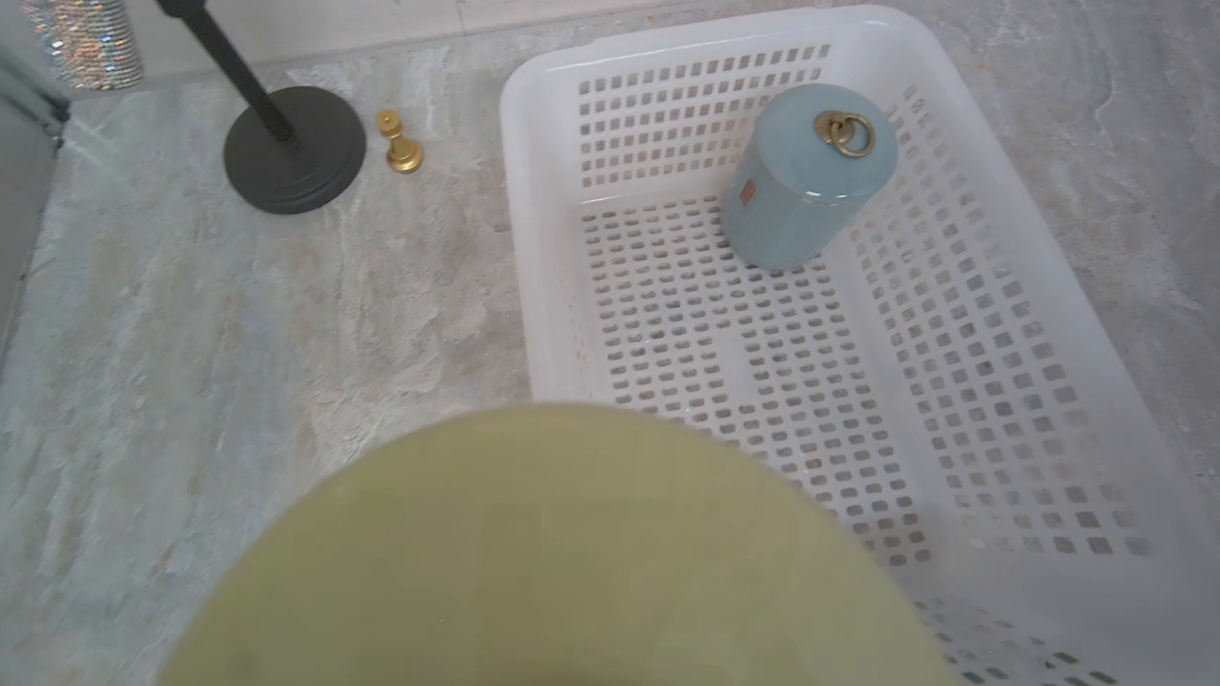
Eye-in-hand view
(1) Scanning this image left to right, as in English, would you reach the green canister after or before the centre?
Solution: After
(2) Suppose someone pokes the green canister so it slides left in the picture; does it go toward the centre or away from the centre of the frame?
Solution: Toward the centre
